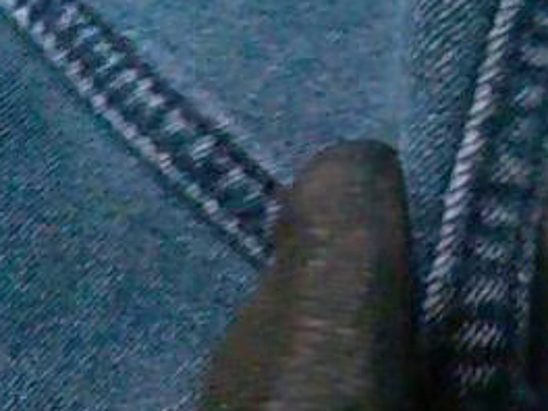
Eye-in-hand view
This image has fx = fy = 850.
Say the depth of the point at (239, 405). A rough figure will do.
6 centimetres.
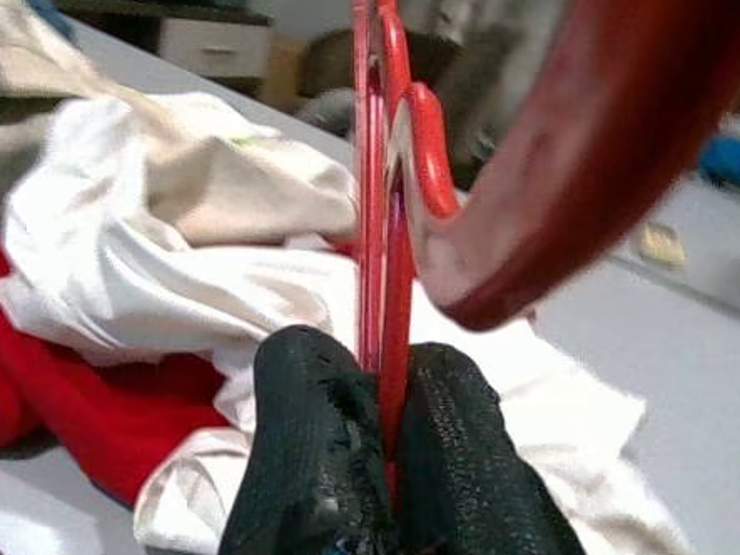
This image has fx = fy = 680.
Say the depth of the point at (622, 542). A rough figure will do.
37 centimetres.
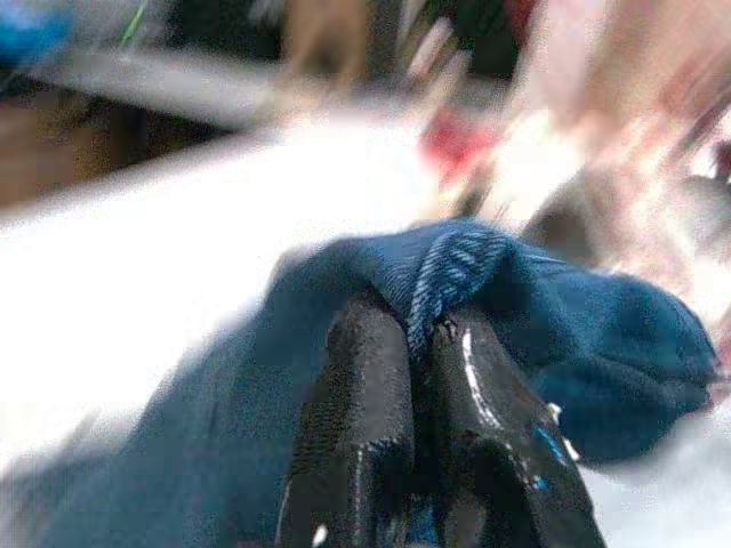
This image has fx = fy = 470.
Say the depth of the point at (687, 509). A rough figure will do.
28 centimetres.
